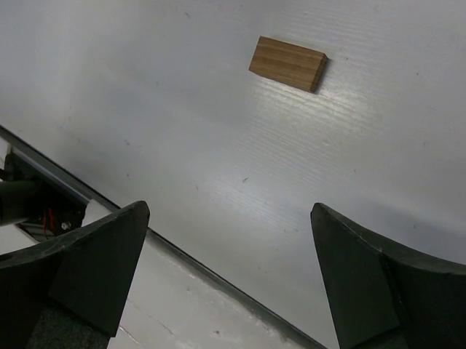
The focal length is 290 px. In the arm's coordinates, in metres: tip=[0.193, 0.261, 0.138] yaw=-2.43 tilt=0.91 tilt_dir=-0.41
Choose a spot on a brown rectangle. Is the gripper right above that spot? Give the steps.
Brown rectangle: at (295, 65)
Spot straight below the gripper: (300, 185)
Offset right in the picture ≈ -0.001 m
Offset up in the picture ≈ 0.100 m
Picture right, in the arm's axes = (cos(yaw), sin(yaw)) = (cos(-2.43), sin(-2.43)) = (-0.757, -0.653)
Picture up, in the arm's axes = (-sin(yaw), cos(yaw)) = (0.653, -0.757)
Move = offset right * picture right + offset up * picture up = -0.001 * (-0.757, -0.653) + 0.100 * (0.653, -0.757) = (0.066, -0.075) m
Goal = tip + move = (0.193, 0.261) + (0.066, -0.075) = (0.259, 0.186) m
Distance to move = sqrt(0.066^2 + (-0.075)^2) = 0.100 m
Lined up (within 0.02 m)? 0.100 >= 0.02, so no
